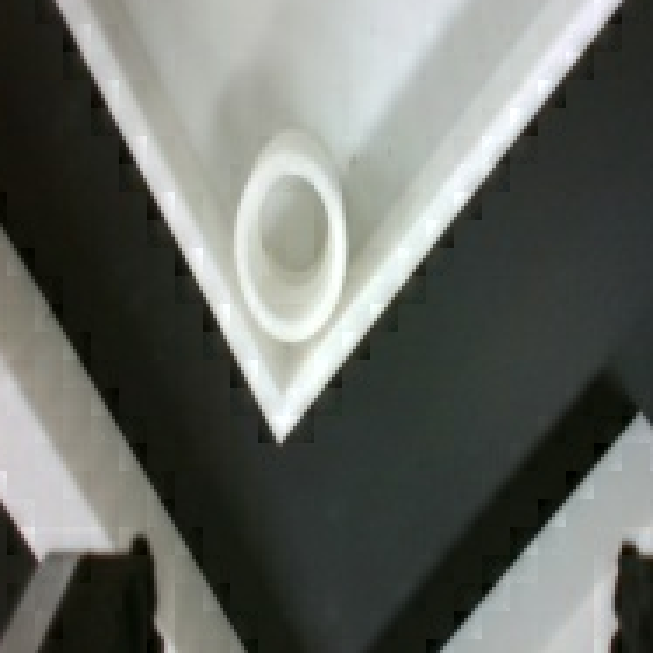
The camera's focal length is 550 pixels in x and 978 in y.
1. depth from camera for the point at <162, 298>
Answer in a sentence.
I'd estimate 190 mm.
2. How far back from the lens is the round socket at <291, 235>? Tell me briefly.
About 186 mm.
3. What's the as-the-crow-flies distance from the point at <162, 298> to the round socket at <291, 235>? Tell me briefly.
About 46 mm.
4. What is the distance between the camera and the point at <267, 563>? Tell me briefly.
Depth: 209 mm.
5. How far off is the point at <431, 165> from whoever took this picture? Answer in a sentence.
The point at <431, 165> sits about 178 mm away.
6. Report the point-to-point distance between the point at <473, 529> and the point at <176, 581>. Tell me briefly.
roughly 108 mm
